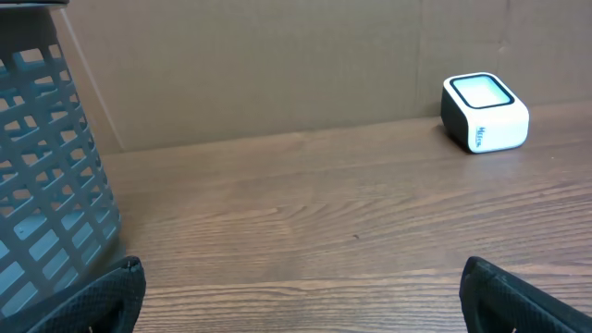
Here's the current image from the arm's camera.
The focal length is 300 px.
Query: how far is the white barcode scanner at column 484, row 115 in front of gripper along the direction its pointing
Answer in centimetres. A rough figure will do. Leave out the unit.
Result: 35
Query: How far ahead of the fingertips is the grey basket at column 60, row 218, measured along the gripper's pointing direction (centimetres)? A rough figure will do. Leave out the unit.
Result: 16
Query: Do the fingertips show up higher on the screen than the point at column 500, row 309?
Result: yes
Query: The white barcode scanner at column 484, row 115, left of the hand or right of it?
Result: right
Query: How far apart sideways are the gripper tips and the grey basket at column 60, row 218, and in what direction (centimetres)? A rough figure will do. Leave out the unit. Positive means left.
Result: 22
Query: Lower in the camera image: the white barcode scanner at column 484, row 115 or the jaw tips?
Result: the jaw tips
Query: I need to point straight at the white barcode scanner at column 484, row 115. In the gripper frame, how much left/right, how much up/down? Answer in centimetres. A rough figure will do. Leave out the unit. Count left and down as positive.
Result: (-27, 5)
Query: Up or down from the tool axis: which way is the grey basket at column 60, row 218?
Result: down
